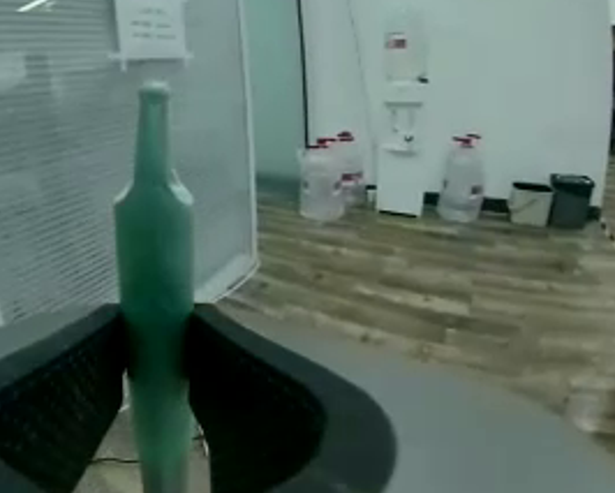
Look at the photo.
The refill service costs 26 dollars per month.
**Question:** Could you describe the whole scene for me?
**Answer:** In the foreground, dark gripper jaws hold a green object shaped like a bottle, next to a frosted panel with a paper notice on it. Behind it, a white water dispenser stands against a white wall with large clear water jugs on both sides. Two small bins sit to the right on the wood-look floor.

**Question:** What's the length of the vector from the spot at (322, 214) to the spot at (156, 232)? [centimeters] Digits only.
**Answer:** 232

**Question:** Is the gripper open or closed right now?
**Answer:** It is closed around a green, bottle-shaped object.

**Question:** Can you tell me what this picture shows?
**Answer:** A black gripper holds a green, bottle-shaped object in a room with a wood-look floor and a water dispenser against a white wall.

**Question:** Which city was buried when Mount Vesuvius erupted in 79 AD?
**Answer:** Pompeii was buried by the eruption, along with nearby towns such as Herculaneum.

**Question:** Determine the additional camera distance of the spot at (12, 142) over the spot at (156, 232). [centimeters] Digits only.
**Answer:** 49

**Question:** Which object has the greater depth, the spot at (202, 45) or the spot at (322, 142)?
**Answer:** spot at (322, 142)

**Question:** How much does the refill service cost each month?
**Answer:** 26 dollars

